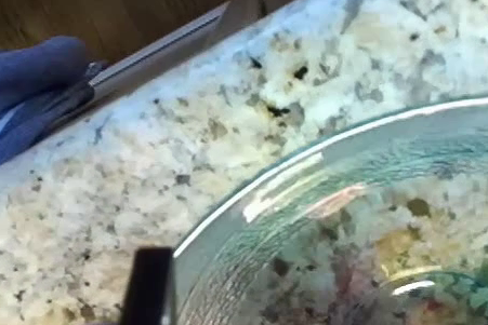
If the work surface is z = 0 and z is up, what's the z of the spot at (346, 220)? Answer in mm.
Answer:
0 mm.
